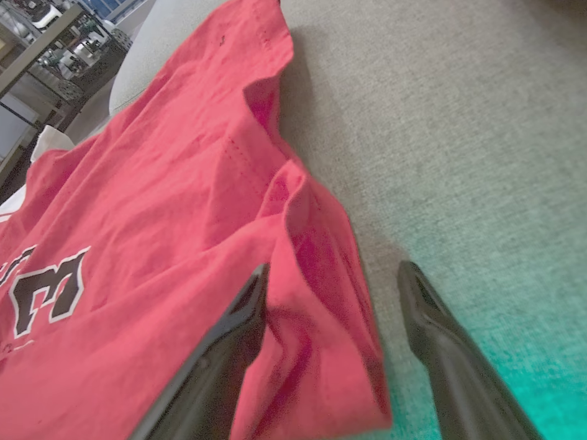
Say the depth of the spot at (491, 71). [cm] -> 10
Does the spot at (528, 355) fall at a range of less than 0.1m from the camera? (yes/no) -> Yes.
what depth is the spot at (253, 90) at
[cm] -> 15
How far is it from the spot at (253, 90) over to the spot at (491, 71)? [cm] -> 10
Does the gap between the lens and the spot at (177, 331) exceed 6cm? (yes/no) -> Yes.
